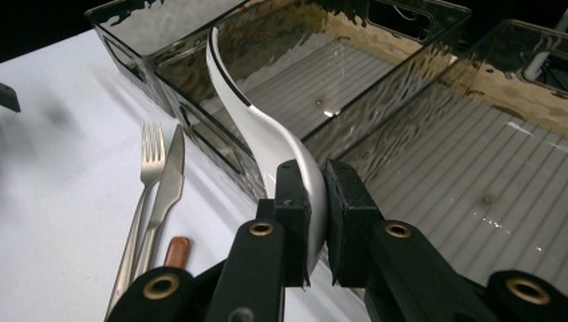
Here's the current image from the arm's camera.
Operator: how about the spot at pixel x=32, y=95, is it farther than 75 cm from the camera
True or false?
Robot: False
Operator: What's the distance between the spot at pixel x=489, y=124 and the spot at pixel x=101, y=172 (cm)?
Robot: 37.9 cm
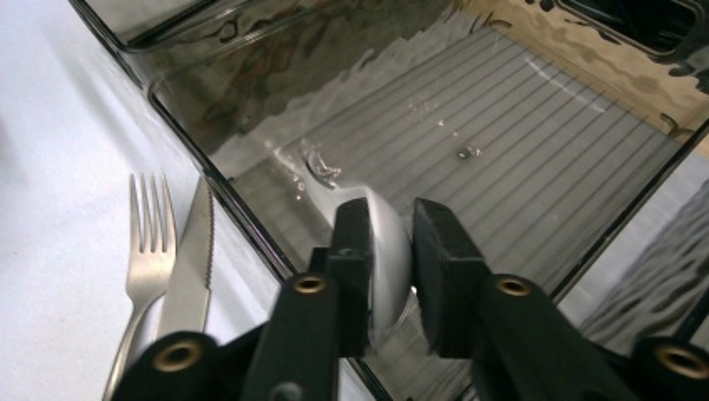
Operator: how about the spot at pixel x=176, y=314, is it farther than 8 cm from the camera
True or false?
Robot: True
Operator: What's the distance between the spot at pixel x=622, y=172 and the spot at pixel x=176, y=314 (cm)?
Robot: 25.4 cm
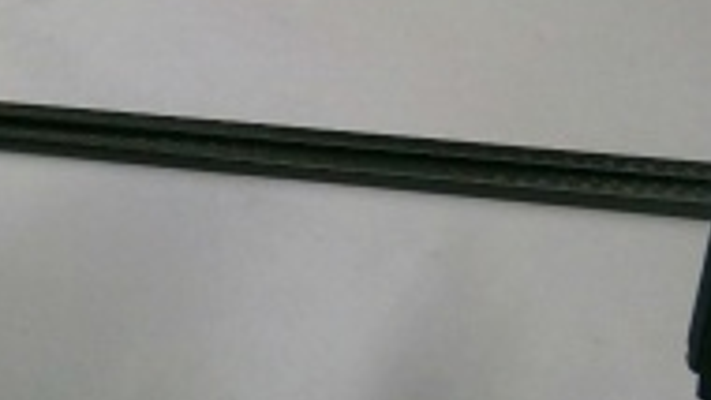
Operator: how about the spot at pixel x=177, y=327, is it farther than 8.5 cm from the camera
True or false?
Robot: True
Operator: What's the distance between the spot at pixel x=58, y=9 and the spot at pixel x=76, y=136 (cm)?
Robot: 4.3 cm
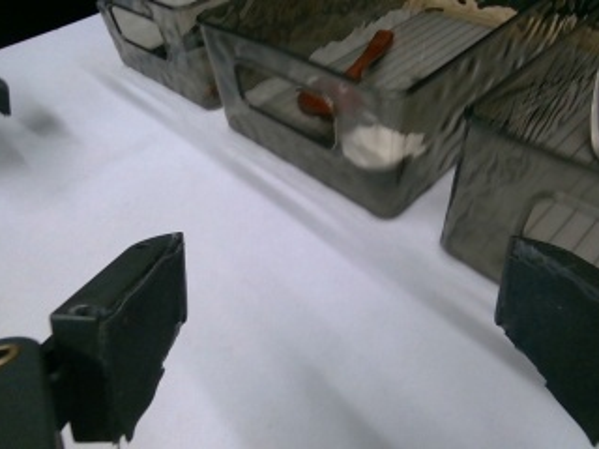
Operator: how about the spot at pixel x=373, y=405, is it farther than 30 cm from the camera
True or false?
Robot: False
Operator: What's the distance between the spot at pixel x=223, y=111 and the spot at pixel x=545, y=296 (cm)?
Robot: 27.5 cm
